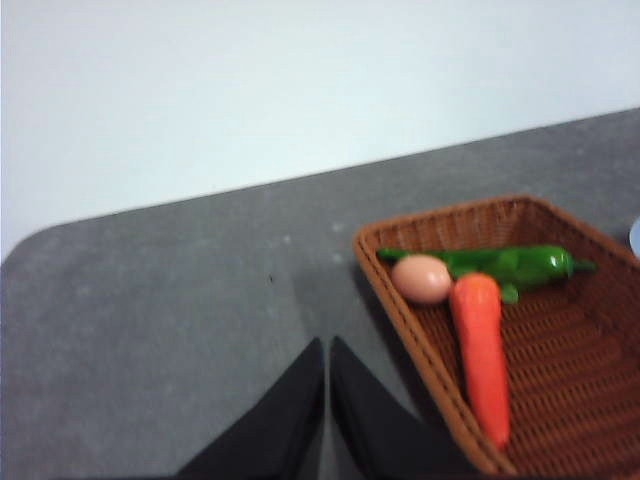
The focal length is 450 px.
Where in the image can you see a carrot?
(481, 350)

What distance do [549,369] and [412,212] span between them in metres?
0.314

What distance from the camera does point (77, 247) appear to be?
2.172 ft

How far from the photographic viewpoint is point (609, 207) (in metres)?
0.558

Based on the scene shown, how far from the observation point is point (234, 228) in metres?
0.648

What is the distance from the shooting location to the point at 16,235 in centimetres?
72.0

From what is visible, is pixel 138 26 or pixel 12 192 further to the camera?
pixel 12 192

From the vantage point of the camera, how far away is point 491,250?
419 mm

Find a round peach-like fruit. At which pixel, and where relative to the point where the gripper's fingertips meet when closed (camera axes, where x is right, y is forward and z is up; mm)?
[422,278], offset (83, 277, -4)

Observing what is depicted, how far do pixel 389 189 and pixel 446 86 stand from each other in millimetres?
221

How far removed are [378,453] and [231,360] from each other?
1.191 feet

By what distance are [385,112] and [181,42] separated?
0.333m

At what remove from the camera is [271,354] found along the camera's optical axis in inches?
16.23

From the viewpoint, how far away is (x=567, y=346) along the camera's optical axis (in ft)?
1.166

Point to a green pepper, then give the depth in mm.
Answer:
(510, 264), 400 mm

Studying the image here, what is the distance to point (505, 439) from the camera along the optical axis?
27.3cm

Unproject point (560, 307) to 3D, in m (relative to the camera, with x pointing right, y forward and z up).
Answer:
(0.201, 0.394, -0.058)

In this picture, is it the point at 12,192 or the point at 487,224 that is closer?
the point at 487,224

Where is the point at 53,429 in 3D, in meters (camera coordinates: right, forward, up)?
(-0.222, 0.368, -0.153)

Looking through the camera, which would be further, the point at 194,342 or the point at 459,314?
the point at 194,342
